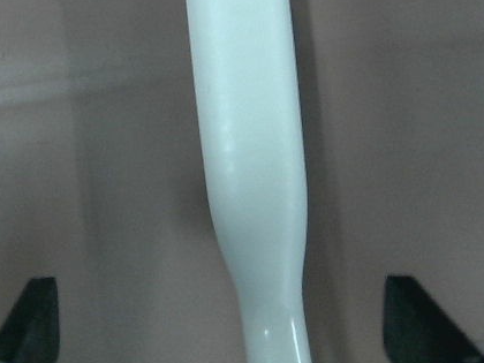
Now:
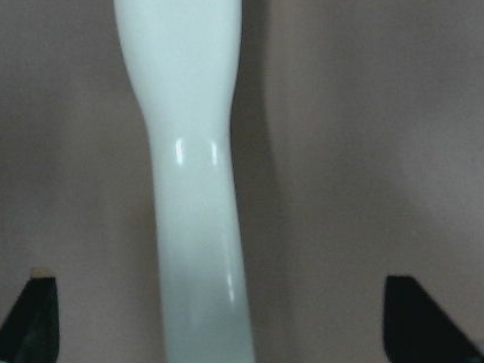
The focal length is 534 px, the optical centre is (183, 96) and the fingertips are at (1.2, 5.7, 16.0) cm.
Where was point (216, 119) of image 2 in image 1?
[291, 294]
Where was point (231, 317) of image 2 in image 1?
out of view
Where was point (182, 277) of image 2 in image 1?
out of view
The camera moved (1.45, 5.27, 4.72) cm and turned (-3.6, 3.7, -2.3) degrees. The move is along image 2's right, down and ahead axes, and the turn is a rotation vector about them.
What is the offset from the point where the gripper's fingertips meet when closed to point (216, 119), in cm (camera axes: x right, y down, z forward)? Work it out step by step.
In image 1: (291, 294)
Lens distortion: small
Without the rotation = (291, 294) rotated by (3.6, -3.7, 2.3) degrees = (247, 258)
Parallax in y = 258 − 119 = 139 px
Pixels from centre = 258 − 96 = 162 px
Depth = (focal length × move down − pixels from centre × move ahead) ÷ parallax = (534 × 5.27 − 162 × 4.72) ÷ 139 = (2814.18 − 764.64) ÷ 139 = 2049.54 ÷ 139 = 14.7 cm
Right of the camera = (x − centre x) × depth ÷ focal length = (216 − 183) × 14.7 ÷ 534 = 0.9 cm
Down from the camera = (y − centre y) × depth ÷ focal length = (119 − 96) × 14.7 ÷ 534 = 0.6 cm
From the fingertips = (right, down, depth) − fingertips = (0.9, 0.6, 14.7) − (1.2, 5.7, 16.0) = (-0.3, -5.1, -1.3) cm
Is that point where the fingertips would close? no
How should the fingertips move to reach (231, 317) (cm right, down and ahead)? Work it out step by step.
In image 1: out of view, so can't triangulate
Depth ≈ 15.5 cm
Right of the camera = (x − centre x) × depth ÷ focal length = (231 − 183) × 15.5 ÷ 534 = 1.4 cm
Down from the camera = (y − centre y) × depth ÷ focal length = (317 − 96) × 15.5 ÷ 534 = 6.4 cm
From the fingertips = (right, down, depth) − fingertips = (1.4, 6.4, 15.5) − (1.2, 5.7, 16.0) = (0.2, 0.7, -0.5) cm
Is that point where the fingertips would close? yes
